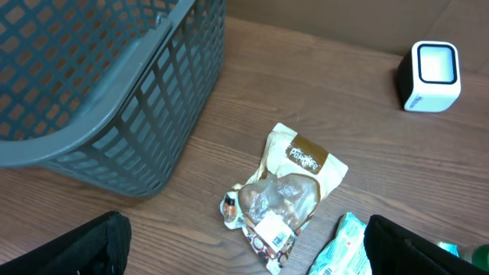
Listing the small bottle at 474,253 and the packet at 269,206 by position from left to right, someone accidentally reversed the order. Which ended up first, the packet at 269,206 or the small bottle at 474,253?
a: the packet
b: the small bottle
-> b
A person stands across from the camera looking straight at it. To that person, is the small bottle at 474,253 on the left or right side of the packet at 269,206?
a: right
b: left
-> b
